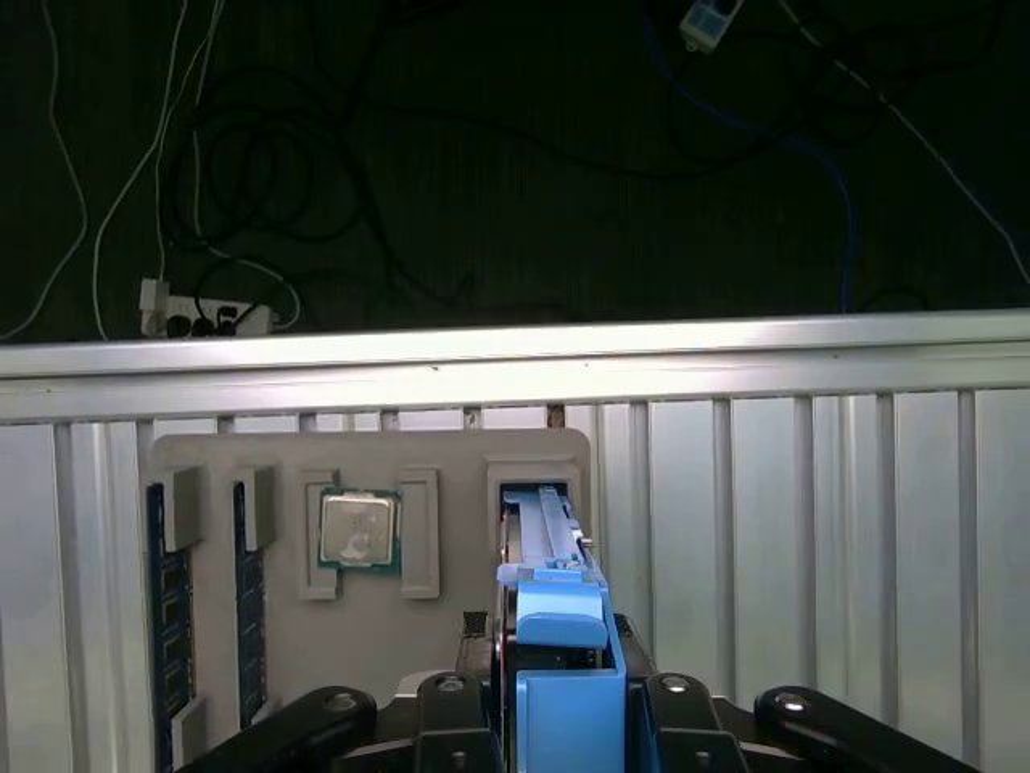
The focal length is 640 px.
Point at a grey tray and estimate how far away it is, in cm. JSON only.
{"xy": [436, 459], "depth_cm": 29.9}
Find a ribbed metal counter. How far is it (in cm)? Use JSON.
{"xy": [805, 533], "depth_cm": 30.8}
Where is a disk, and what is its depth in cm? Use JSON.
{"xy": [564, 694], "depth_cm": 11.5}
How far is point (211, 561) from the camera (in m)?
0.299
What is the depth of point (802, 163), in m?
1.126
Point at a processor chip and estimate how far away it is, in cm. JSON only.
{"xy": [356, 529], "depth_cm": 28.8}
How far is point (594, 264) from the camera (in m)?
1.127
